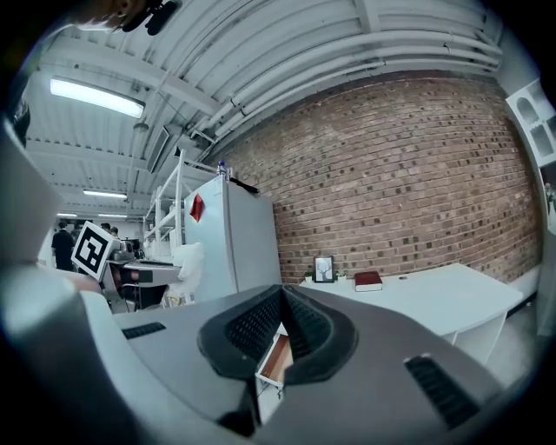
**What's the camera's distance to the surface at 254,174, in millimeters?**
1386 mm.

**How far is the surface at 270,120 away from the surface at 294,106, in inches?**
My estimate is 12 in.

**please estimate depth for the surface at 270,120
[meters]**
Roughly 1.32 m.

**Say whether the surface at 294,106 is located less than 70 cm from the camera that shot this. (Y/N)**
N.

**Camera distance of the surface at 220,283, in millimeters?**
It's about 673 mm away.

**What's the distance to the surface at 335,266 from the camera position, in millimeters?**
It's roughly 948 mm from the lens.

